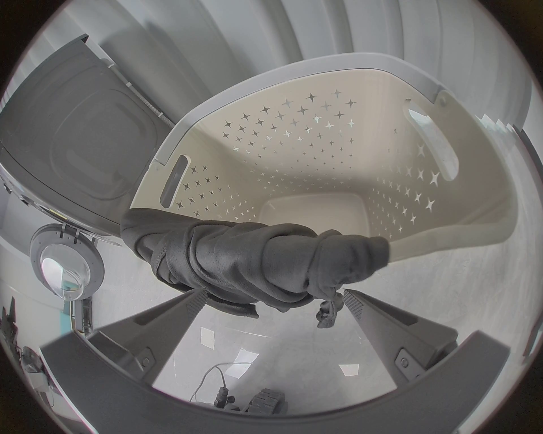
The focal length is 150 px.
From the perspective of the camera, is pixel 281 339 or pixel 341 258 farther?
pixel 281 339

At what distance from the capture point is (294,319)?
1.088ft

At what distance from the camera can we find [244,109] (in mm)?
222

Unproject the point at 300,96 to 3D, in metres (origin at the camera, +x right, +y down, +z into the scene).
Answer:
(0.045, -0.190, 0.191)

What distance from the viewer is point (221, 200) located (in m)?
0.336

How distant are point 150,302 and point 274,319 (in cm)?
70.2

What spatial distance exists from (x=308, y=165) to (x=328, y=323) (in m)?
0.316

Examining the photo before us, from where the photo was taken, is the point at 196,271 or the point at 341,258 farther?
the point at 196,271

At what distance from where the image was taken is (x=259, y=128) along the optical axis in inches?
10.13

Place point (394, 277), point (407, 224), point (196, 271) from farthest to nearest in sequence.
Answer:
point (394, 277) > point (407, 224) > point (196, 271)

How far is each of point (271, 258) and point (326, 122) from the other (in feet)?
0.834

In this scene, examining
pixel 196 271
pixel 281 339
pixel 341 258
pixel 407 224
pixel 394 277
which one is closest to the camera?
pixel 341 258

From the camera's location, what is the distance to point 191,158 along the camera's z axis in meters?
0.258

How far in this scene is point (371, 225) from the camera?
326 millimetres

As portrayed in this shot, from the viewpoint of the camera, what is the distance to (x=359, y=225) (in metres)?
0.360

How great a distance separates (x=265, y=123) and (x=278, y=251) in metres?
0.249

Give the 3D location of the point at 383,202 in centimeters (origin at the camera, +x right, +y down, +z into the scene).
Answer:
(22.0, -2.7, 24.7)

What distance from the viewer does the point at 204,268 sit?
111 mm

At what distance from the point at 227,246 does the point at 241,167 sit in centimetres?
29.6

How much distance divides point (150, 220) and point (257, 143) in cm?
24.6

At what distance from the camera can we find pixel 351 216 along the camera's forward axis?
377 millimetres

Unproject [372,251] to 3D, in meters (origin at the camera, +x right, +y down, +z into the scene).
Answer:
(0.053, 0.019, 0.067)

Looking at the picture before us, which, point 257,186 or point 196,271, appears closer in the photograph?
point 196,271
